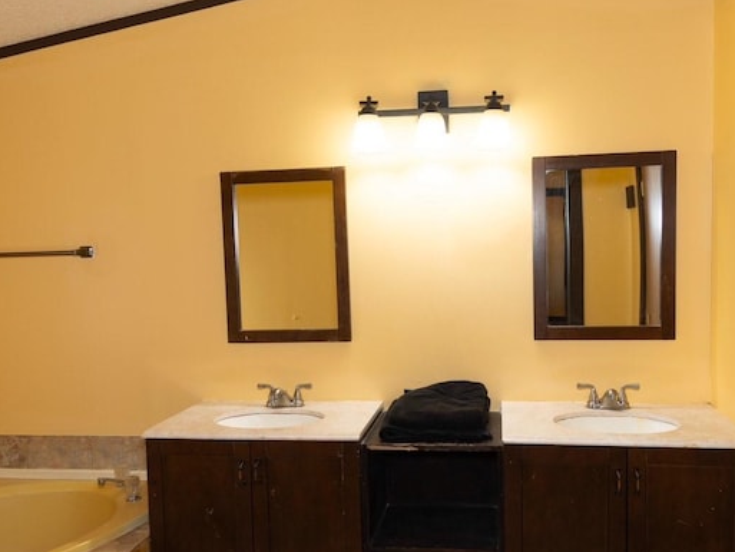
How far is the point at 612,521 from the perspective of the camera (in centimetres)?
212

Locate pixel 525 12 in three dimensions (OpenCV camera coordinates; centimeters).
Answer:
(57, -96, 257)

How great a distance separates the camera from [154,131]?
111 inches

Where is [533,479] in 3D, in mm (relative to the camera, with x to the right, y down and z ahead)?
(513, 628, 2159)

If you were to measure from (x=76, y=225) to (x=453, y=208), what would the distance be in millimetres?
1522

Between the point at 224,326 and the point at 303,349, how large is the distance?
332mm

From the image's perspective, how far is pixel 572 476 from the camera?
2.14 metres

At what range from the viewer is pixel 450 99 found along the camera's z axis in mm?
2622

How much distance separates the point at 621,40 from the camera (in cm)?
251

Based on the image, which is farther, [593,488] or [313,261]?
[313,261]

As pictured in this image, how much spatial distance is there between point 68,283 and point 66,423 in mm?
589

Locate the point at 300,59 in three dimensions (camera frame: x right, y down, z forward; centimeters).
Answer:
(-25, -82, 270)

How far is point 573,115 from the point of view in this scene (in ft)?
8.36

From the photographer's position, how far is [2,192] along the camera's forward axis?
2.95 m

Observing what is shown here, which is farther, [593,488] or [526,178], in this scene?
[526,178]

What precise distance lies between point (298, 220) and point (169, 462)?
3.26 feet

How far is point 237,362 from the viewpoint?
2.82 m

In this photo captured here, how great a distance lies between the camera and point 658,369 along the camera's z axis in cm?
254

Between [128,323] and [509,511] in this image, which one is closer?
[509,511]

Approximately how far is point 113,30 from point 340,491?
1.96 meters

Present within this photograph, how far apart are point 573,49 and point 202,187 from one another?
1487 mm
